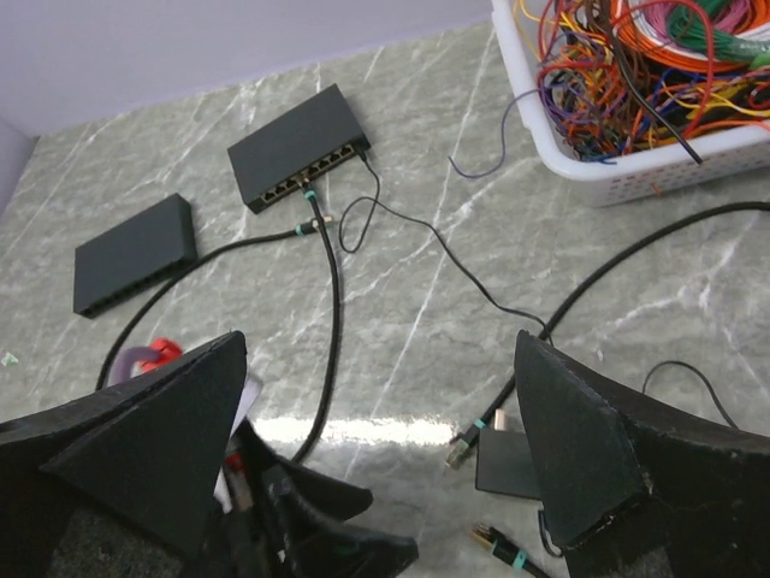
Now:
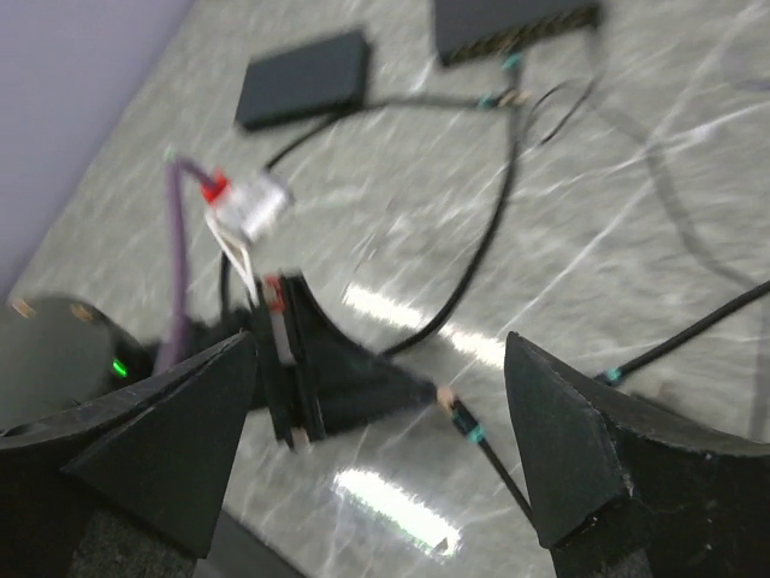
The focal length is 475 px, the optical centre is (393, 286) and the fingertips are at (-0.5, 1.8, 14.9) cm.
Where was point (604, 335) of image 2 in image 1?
[451, 389]
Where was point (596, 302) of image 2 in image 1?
[436, 365]
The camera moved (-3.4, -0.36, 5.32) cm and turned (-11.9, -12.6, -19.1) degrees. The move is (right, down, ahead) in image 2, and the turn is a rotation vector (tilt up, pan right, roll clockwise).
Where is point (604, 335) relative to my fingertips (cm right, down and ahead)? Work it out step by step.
In image 1: (451, 389)
Lens distortion: small
Without the rotation = (451, 389) rotated by (11.9, 12.6, 19.1) degrees = (535, 324)
Disparity in x = 535 - 604 = -69 px
Pixels from centre = 535 - 393 = 142 px
Depth = (focal length * move right - pixels from centre * move ahead) / disparity = (475 * (-3.4) - 142 * 5.32) / (-69) = (-1615 - 755.44) / (-69) = -2370.44 / (-69) = 34.4 cm
Right of the camera = (x - centre x) * depth / focal length = (604 - 393) * 34.4 / 475 = 15.3 cm
Down from the camera = (y - centre y) * depth / focal length = (335 - 286) * 34.4 / 475 = 3.5 cm
Offset = (right, down, depth) - fingertips = (15.3, 3.5, 34.4) - (-0.5, 1.8, 14.9) = (15.8, 1.7, 19.5) cm
Between the fingers? no
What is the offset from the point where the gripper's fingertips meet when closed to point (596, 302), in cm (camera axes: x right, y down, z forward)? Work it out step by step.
In image 1: (436, 365)
Lens distortion: small
Without the rotation = (436, 365) rotated by (11.9, 12.6, 19.1) degrees = (529, 296)
Disparity in x = 529 - 596 = -67 px
Pixels from centre = 529 - 393 = 136 px
Depth = (focal length * move right - pixels from centre * move ahead) / disparity = (475 * (-3.4) - 136 * 5.32) / (-67) = (-1615 - 723.52) / (-67) = -2338.52 / (-67) = 34.9 cm
Right of the camera = (x - centre x) * depth / focal length = (596 - 393) * 34.9 / 475 = 14.9 cm
Down from the camera = (y - centre y) * depth / focal length = (302 - 286) * 34.9 / 475 = 1.2 cm
Offset = (right, down, depth) - fingertips = (14.9, 1.2, 34.9) - (-0.5, 1.8, 14.9) = (15.4, -0.6, 20.0) cm
Between the fingers? no
